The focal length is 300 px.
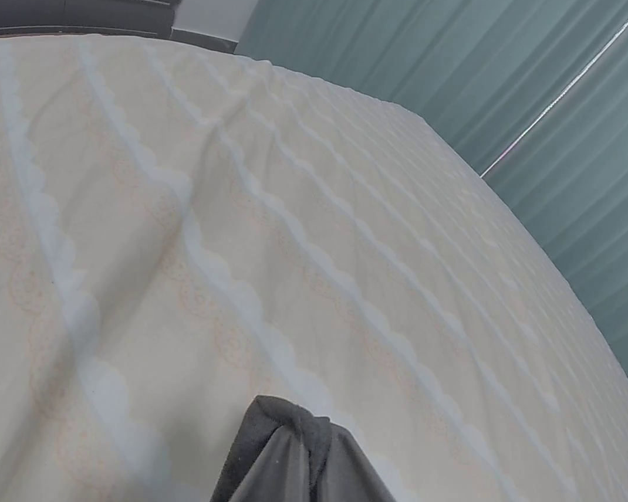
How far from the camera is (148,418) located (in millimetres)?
95

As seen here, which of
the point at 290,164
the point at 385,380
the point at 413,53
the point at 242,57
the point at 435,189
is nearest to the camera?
the point at 385,380

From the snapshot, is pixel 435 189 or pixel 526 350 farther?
pixel 435 189

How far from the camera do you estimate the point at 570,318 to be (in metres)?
0.569

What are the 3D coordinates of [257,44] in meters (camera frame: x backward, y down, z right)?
(-1.726, -1.322, -0.350)

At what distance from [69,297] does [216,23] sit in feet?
7.022

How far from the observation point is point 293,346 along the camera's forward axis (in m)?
0.152

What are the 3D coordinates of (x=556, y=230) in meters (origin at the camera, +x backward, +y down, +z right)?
(-1.094, -0.103, 1.029)

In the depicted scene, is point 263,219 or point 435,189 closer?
point 263,219

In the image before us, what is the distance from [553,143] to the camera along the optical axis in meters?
1.011

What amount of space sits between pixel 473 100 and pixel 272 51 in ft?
3.985

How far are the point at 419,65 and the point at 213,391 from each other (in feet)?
5.048

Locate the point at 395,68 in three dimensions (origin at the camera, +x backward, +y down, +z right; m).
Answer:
(-1.311, -0.868, 0.384)

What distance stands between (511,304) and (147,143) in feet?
1.458

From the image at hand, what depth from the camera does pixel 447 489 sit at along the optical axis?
0.138m

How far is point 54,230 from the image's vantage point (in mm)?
117

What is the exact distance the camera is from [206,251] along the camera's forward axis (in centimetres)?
16.0

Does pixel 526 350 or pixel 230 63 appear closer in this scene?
pixel 526 350

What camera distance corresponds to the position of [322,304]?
182 mm

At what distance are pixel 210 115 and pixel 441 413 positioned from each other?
0.298 metres

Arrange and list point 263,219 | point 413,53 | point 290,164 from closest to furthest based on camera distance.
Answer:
1. point 263,219
2. point 290,164
3. point 413,53

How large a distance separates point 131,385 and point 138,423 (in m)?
0.015

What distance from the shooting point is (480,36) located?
104.4 centimetres
